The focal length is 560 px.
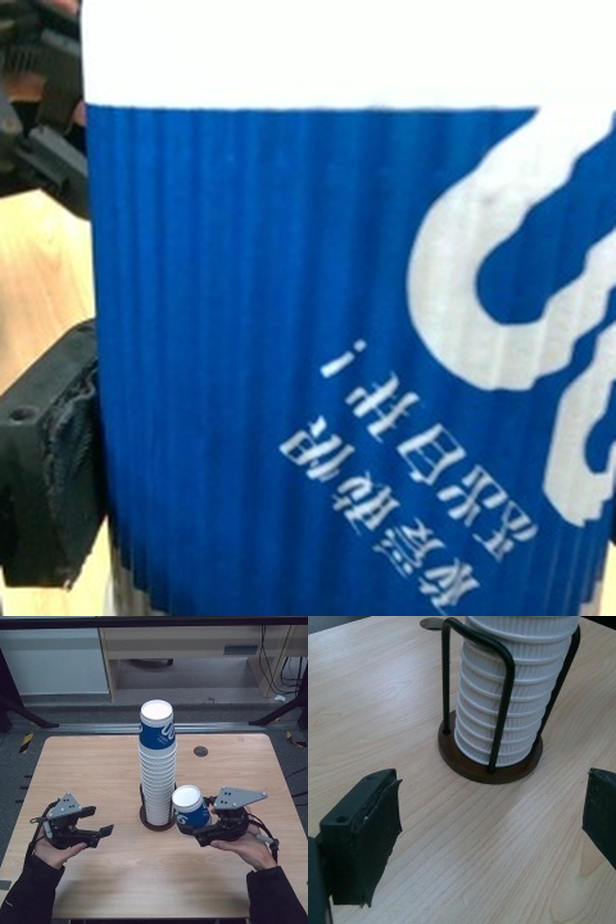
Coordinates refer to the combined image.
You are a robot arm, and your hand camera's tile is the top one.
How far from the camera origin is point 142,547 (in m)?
0.07

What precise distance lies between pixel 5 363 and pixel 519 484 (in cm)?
35.0

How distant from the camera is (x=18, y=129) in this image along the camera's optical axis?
0.21 meters

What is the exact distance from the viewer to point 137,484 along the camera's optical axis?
0.213ft

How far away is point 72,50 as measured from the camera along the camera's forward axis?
0.855ft

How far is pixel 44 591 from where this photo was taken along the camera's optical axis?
0.752 ft

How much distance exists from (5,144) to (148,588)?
20.1 centimetres

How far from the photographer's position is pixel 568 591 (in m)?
0.06

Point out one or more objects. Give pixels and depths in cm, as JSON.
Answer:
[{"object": "cup", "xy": [363, 335], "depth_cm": 5.1}]

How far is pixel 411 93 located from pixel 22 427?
5.5 centimetres

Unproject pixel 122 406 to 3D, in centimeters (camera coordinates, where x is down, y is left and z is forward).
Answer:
(1.1, 2.2, 6.4)

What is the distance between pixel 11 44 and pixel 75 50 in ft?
0.09

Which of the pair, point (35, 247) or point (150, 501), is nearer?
point (150, 501)

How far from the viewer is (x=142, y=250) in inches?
2.19

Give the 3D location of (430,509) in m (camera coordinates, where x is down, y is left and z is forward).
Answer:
(0.020, -0.012, 0.055)

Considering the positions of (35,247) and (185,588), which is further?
(35,247)

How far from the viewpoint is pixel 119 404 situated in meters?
0.07

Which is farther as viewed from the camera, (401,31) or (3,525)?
(3,525)
